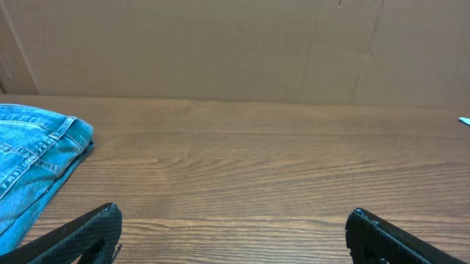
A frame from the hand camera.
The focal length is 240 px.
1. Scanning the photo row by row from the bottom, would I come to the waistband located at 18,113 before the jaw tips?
no
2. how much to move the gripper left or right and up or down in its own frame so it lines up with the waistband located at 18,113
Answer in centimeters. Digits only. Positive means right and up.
[-31.6, -5.4]
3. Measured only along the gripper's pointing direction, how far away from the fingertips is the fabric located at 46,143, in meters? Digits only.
0.205
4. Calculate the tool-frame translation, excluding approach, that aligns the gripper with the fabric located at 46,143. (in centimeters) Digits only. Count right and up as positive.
[-25.2, -7.9]
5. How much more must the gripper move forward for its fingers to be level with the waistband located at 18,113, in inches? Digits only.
9.8
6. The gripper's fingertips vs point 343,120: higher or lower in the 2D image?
lower
